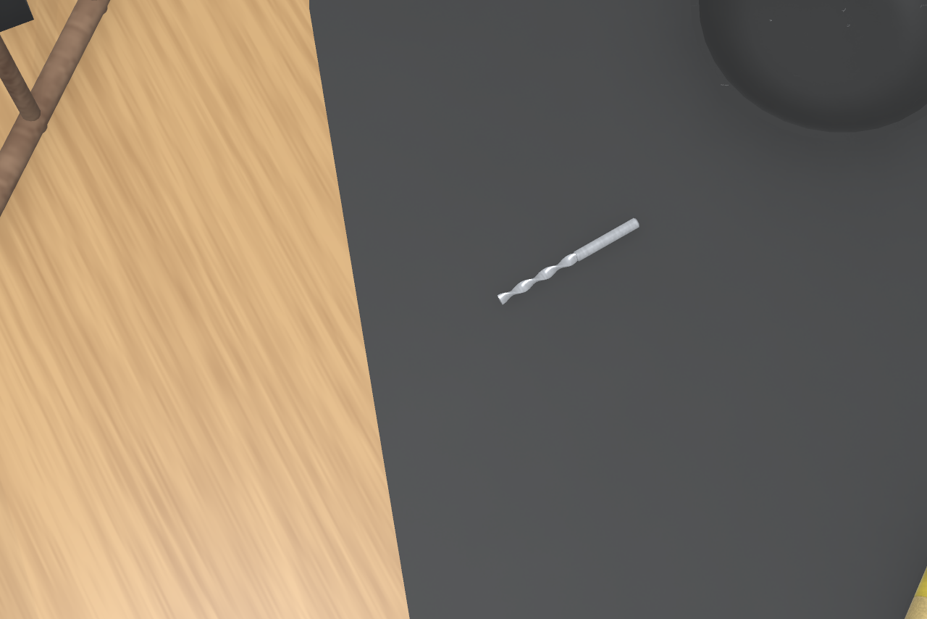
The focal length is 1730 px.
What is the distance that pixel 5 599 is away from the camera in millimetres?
571

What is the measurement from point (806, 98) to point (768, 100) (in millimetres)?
16

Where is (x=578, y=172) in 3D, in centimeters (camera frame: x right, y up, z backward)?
(4.1, 4.9, -62.0)

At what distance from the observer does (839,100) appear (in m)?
0.625

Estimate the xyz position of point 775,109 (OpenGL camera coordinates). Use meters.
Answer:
(0.111, 0.071, -0.616)

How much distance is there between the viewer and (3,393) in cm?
59.3

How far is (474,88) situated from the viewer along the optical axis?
630 millimetres

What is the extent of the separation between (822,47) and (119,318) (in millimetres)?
270

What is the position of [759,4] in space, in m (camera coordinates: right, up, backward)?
(0.109, 0.112, -0.637)

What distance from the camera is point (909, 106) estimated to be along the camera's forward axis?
2.014 feet

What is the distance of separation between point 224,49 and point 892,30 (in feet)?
0.802

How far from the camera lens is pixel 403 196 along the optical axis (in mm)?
617

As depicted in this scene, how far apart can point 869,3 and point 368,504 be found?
0.852 feet

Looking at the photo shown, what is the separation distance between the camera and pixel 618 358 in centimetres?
59.8

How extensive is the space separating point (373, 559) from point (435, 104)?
16.7cm

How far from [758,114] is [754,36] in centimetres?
4.1

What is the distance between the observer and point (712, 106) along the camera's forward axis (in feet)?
2.061

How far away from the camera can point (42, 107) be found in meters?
0.615
